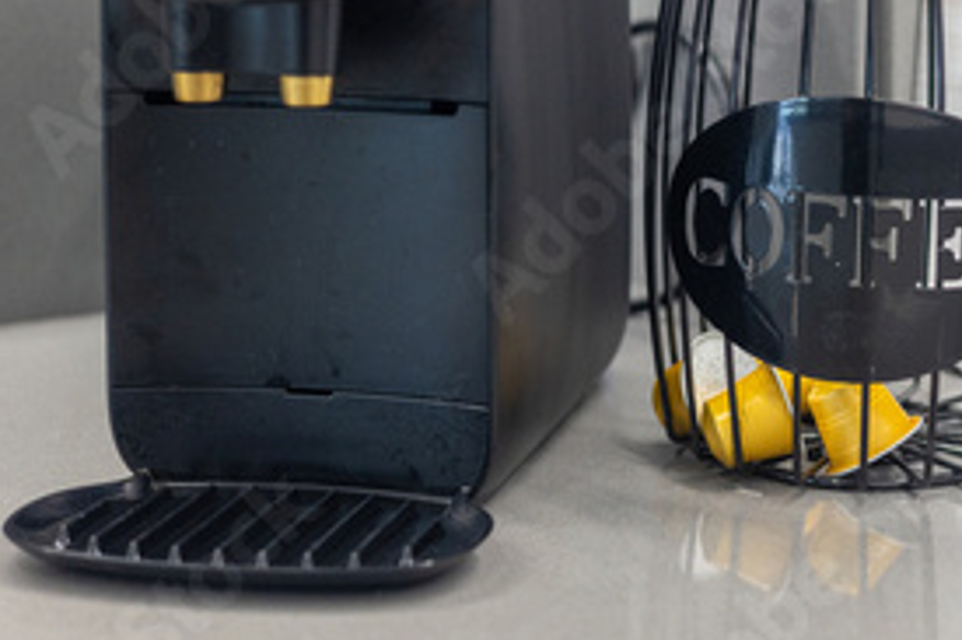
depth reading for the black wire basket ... 960 mm.
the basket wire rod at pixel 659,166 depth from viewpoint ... 1144 mm.
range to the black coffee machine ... 959 mm.
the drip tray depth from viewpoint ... 934 mm.
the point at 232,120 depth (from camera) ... 968 mm.
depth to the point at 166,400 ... 979 mm.
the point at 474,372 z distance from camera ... 962 mm.
